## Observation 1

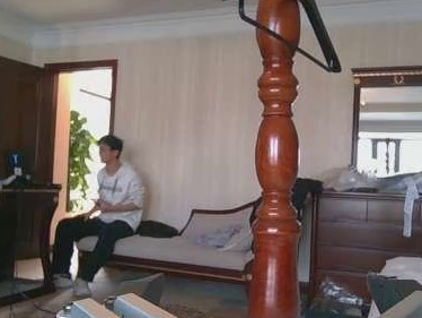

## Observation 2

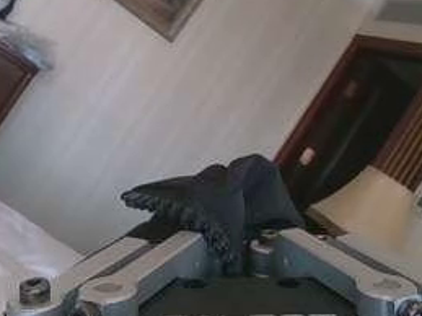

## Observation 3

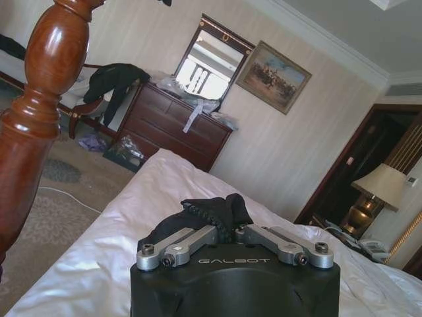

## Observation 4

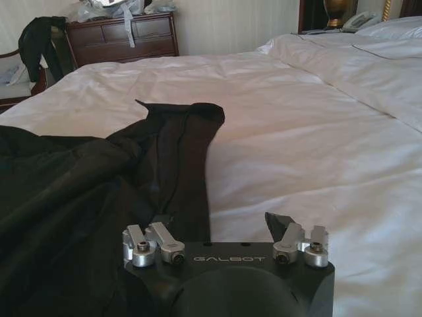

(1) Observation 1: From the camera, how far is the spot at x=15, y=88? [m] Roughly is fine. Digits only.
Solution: 4.6
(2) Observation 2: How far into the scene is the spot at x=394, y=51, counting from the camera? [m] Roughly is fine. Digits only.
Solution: 3.6
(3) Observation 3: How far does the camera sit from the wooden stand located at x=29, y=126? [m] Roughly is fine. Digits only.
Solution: 0.4
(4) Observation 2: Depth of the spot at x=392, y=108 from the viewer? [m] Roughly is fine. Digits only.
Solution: 3.8
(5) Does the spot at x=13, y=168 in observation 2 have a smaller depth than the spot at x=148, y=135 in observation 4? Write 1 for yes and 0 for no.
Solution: 0
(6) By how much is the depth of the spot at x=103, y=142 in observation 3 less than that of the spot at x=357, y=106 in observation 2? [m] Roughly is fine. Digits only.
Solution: 1.1
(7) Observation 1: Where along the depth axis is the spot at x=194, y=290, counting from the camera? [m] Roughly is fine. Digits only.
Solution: 3.6
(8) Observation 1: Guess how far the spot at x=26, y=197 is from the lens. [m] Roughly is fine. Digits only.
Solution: 3.2
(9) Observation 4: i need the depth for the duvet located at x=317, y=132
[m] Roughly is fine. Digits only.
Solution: 0.5
